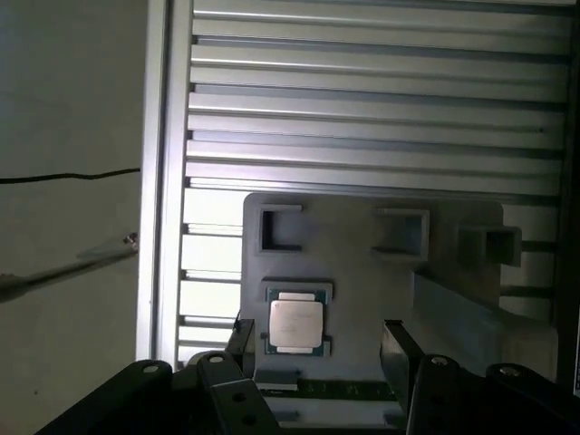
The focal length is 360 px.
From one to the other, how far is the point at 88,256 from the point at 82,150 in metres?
0.34

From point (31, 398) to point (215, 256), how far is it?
129.3cm

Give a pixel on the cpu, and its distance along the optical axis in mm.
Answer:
(296, 323), 286 mm

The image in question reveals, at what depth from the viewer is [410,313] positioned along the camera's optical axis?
0.986 feet

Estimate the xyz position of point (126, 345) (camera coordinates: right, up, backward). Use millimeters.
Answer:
(-529, -399, -1145)

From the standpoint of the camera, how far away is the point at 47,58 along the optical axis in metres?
1.13

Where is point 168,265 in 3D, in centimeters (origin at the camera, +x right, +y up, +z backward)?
(-10.5, -3.7, -30.6)

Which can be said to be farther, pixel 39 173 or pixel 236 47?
pixel 39 173

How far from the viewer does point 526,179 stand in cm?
30.2

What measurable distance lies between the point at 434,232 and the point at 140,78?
3.669ft

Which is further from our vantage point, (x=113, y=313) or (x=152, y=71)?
(x=113, y=313)

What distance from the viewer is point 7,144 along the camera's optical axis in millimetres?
1132

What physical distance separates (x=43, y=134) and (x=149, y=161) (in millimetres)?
1092

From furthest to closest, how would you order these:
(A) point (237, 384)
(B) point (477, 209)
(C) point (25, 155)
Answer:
(C) point (25, 155), (B) point (477, 209), (A) point (237, 384)

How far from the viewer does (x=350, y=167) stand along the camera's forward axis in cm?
30.3

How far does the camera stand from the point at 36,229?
1135 mm

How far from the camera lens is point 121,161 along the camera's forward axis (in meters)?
1.13

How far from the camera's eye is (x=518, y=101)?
0.30 metres
